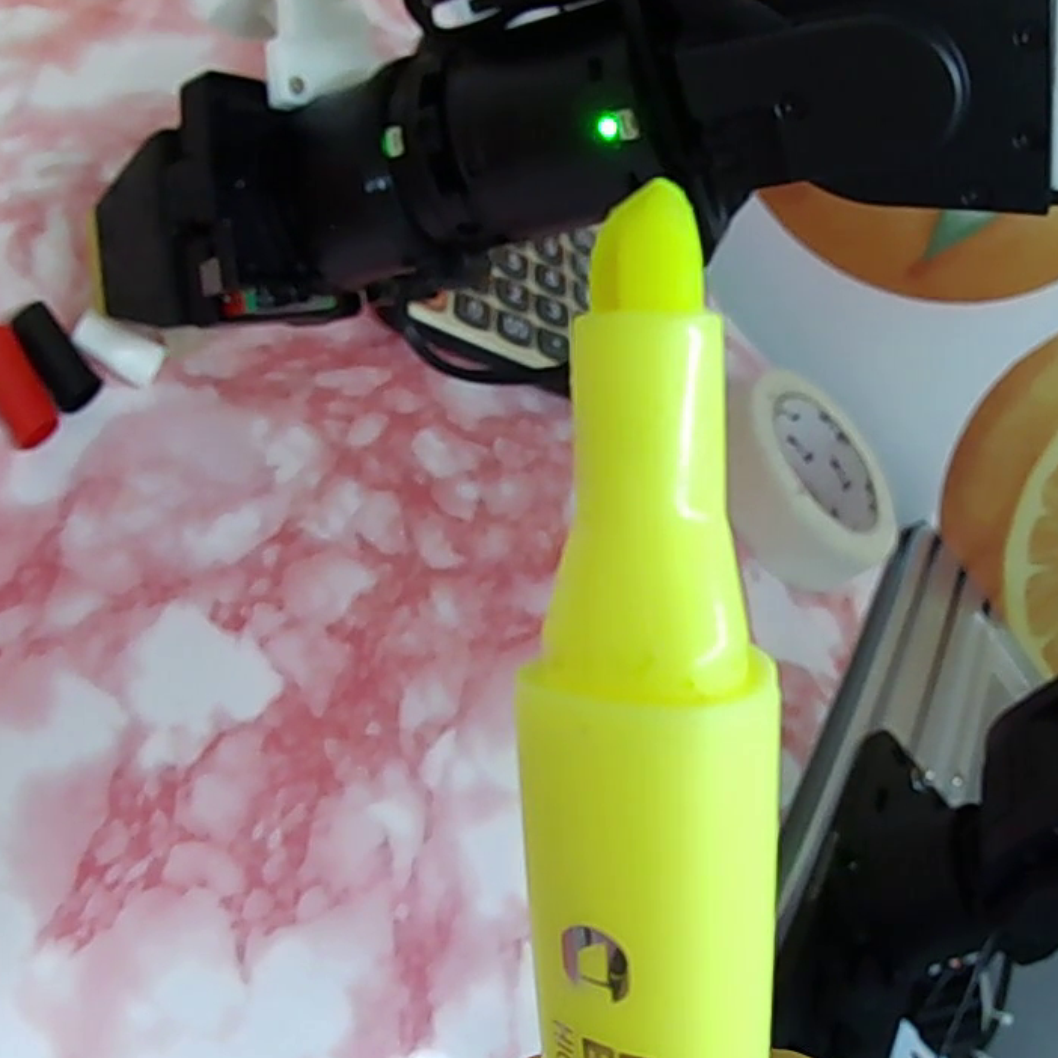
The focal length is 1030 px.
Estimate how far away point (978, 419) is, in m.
0.620
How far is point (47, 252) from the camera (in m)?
0.284
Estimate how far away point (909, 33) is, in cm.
16.6
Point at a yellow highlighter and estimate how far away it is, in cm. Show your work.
Location: (644, 779)
Opposite edges: (520, 770), (779, 770)
Span in the image = 779 - 520 = 259 px
Actual span: about 1.4 cm
Depth = focal length * actual span / span in the image = 1030 * 1.4 / 259 = 5.6 cm
